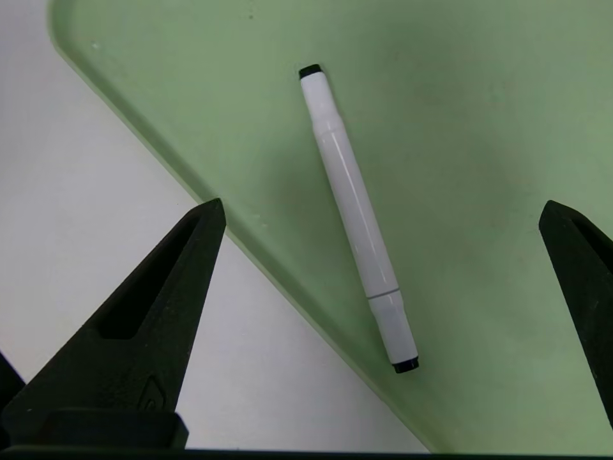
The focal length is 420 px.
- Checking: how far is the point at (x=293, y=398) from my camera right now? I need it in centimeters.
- The point at (x=293, y=398) sits about 20.9 centimeters away.
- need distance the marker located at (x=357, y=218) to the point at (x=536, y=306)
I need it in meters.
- Around 0.095 meters.
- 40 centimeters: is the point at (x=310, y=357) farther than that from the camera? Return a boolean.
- false
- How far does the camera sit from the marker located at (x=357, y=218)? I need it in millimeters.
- I'd say 194 millimeters.
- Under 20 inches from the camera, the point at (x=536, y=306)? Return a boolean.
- true
